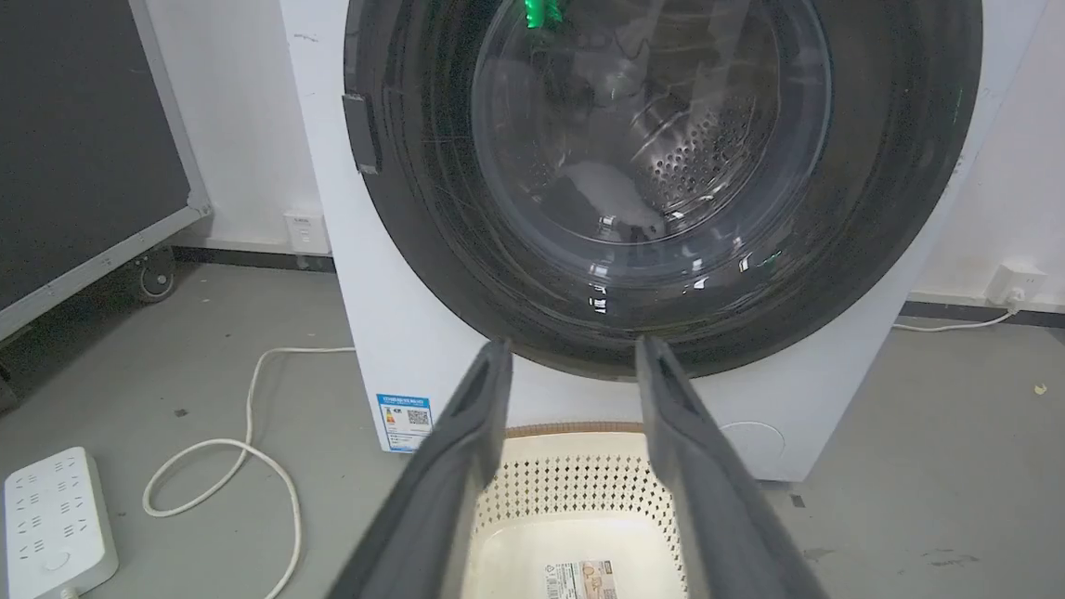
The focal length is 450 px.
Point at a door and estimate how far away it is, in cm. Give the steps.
Location: (880, 185)
Edges: (368, 189), (943, 189)
Size in pixels = 943 - 368 = 575 px
Real size ≈ 48.0 cm
Depth = focal length * real size / size in pixels = 450 * 48.0 / 575 = 37.6 cm
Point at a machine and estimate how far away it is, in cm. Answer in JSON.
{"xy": [397, 354], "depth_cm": 54.2}
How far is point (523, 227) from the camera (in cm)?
45.7
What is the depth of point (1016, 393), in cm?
87.7
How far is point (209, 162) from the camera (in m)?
0.99
